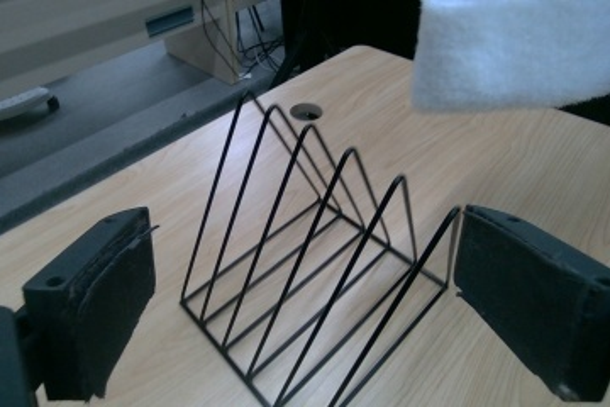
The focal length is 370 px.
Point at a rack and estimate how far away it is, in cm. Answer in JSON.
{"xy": [287, 329], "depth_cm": 32.0}
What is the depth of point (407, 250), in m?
0.373
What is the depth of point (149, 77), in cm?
185.4
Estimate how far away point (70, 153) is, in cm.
146.1
